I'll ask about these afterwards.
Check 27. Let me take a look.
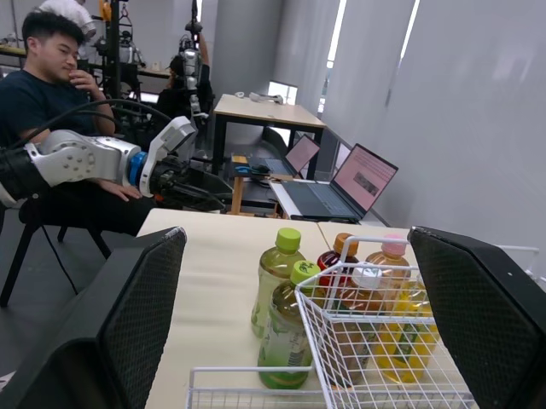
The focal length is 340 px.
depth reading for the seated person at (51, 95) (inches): 41
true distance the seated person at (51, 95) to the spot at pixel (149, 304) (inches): 49
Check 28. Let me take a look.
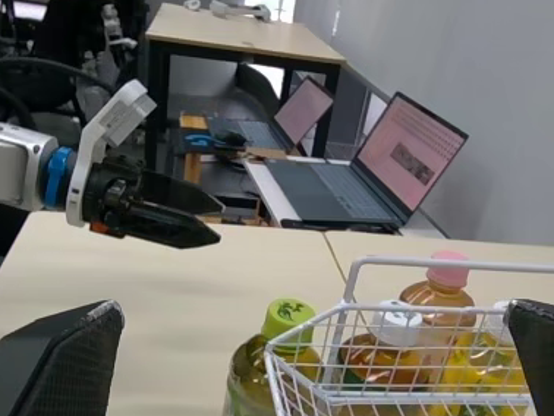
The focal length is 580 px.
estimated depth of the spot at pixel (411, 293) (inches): 16
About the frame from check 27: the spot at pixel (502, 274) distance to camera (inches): 3
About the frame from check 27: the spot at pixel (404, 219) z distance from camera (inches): 45
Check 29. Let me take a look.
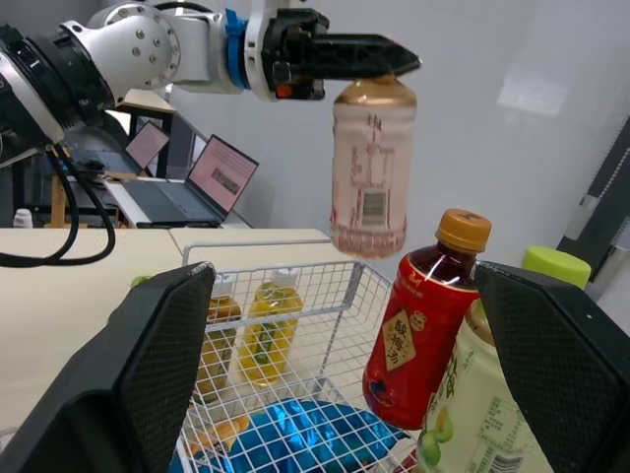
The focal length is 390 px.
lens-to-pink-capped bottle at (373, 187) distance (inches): 11
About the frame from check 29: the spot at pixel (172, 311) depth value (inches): 3
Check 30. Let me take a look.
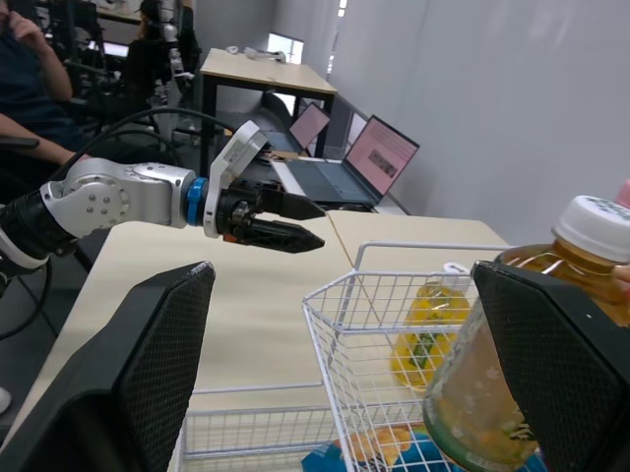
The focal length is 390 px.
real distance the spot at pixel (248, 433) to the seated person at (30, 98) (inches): 44
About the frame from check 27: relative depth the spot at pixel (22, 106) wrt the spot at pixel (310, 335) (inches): 30
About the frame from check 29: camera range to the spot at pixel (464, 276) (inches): 10
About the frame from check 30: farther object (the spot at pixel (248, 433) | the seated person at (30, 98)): seated person at (30, 98)
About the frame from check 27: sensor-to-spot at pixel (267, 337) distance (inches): 16
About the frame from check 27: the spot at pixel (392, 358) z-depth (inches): 16
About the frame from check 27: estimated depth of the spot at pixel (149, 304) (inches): 3
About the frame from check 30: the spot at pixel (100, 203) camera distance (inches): 14
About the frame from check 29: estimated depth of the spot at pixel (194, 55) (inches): 12
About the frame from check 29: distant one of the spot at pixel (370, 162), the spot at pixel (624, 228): spot at pixel (624, 228)
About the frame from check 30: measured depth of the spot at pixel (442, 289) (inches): 16
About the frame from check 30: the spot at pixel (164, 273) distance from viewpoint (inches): 3
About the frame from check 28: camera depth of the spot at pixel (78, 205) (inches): 16
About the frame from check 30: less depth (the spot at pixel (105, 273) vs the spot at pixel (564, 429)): spot at pixel (564, 429)
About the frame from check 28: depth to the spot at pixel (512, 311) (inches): 4
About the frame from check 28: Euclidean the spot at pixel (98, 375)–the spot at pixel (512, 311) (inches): 3
